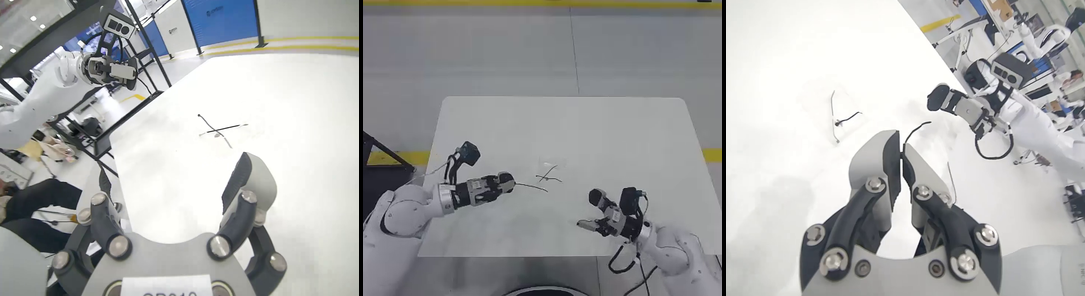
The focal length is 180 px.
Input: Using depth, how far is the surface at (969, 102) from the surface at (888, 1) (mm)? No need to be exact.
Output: 492 mm
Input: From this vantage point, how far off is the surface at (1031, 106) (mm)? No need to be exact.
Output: 415 mm
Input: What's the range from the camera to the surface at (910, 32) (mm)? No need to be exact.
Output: 589 mm
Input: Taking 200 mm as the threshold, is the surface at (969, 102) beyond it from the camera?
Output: yes
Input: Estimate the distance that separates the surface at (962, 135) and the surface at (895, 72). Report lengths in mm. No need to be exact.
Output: 1669 mm
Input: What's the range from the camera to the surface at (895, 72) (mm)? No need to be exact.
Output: 451 mm
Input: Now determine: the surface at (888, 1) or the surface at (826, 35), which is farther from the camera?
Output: the surface at (888, 1)
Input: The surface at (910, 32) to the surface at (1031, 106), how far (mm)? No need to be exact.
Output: 446 mm
